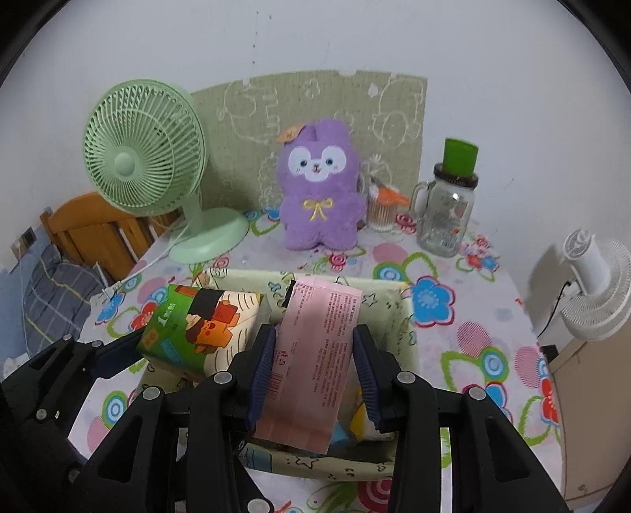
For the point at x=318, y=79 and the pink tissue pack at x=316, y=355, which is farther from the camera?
The point at x=318, y=79
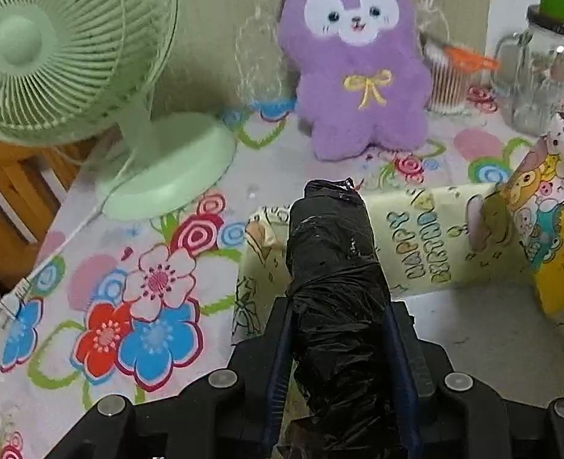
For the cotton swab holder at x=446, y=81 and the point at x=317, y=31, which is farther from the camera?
The cotton swab holder at x=446, y=81
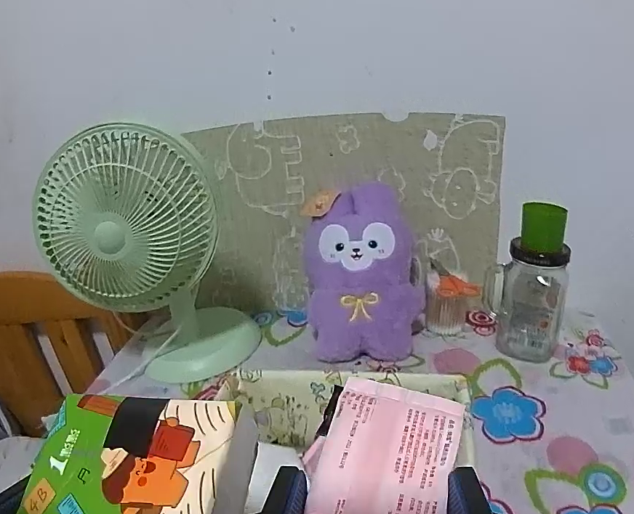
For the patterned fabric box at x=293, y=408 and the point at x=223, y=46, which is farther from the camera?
The point at x=223, y=46
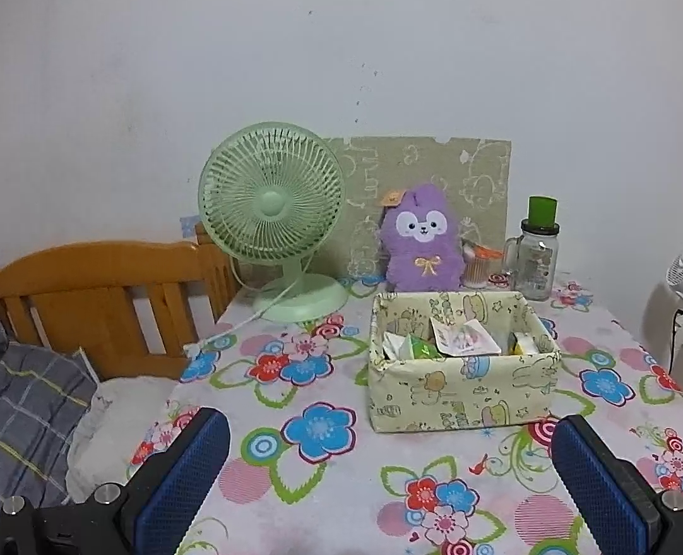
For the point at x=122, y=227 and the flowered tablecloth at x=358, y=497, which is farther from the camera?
The point at x=122, y=227
